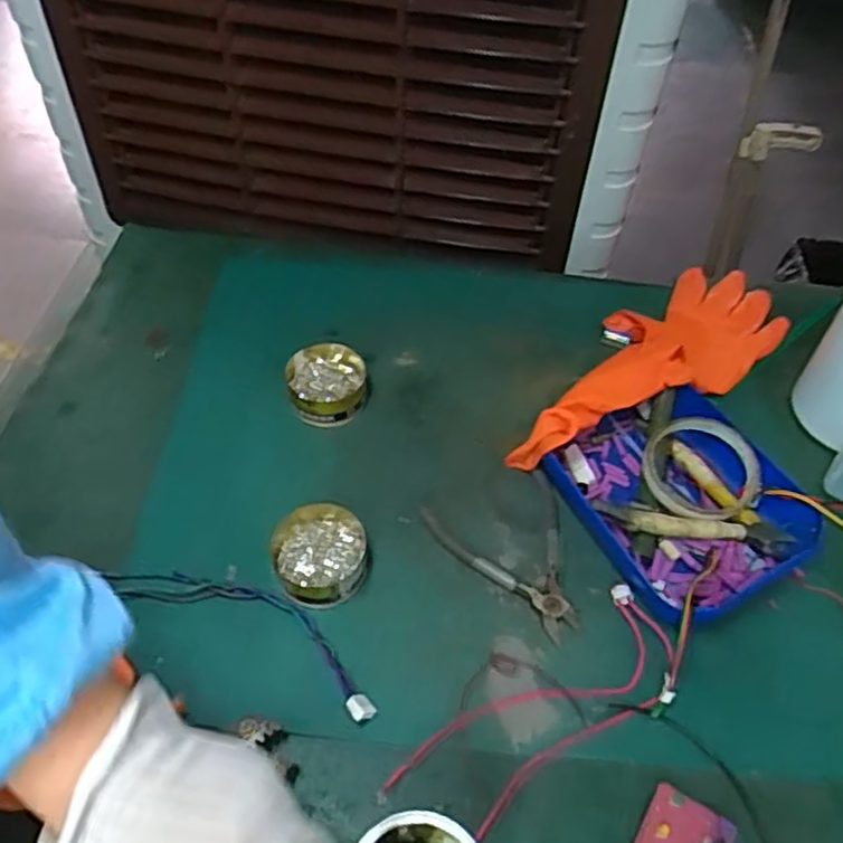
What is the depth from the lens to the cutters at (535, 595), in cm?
55.6
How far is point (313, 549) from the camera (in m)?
0.53
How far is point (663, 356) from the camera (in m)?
0.65
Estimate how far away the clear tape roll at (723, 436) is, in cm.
58.4
